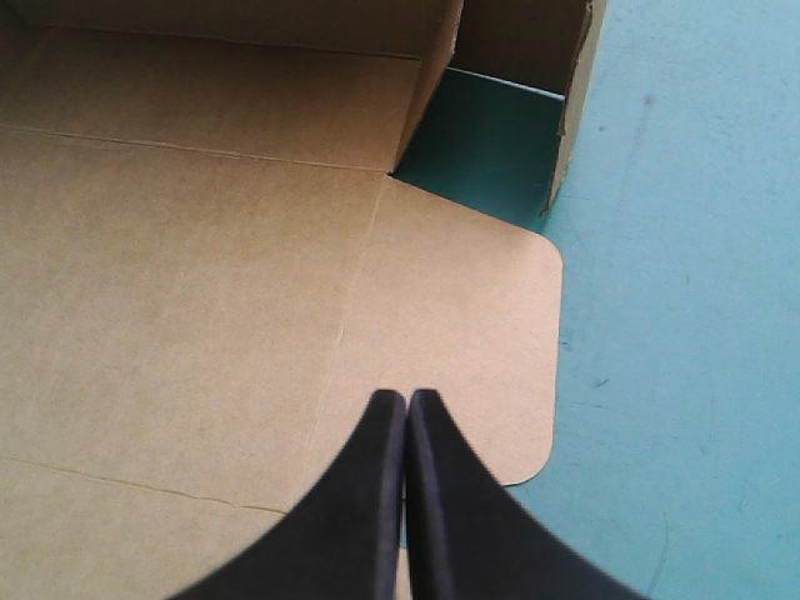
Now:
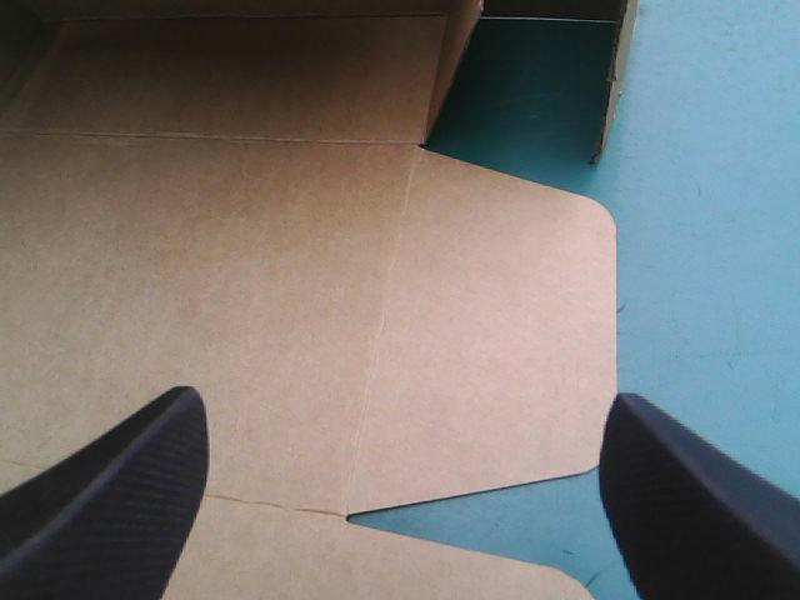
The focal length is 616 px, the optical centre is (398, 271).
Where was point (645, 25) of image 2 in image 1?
[650, 114]
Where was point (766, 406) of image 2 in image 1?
[733, 494]
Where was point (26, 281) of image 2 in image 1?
out of view
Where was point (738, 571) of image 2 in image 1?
on the gripper
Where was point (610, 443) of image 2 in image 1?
on the gripper
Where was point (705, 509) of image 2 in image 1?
on the gripper
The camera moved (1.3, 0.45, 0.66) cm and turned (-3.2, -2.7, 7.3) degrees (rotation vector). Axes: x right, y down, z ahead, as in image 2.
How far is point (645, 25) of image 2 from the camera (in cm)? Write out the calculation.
Match in image 1: (650, 114)
Lens distortion: small
Without the rotation = (650, 114) rotated by (3.2, 2.7, -7.3) degrees = (664, 39)
Shift in x = 664 − 645 = 19 px
Pixels from centre = 664 − 398 = 266 px
Depth = (focal length × move right − pixels from centre × move ahead) / shift = (616 × 1.3 − 266 × 0.66) / 19 = (800.8 − 175.56) / 19 = 625.24 / 19 = 32.9 cm
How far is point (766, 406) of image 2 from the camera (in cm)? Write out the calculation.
Match in image 1: (733, 494)
Lens distortion: small
Without the rotation = (733, 494) rotated by (3.2, 2.7, -7.3) degrees = (790, 415)
Shift in x = 790 − 766 = 24 px
Pixels from centre = 790 − 398 = 392 px
Depth = (focal length × move right − pixels from centre × move ahead) / shift = (616 × 1.3 − 392 × 0.66) / 24 = (800.8 − 258.72) / 24 = 542.08 / 24 = 22.6 cm
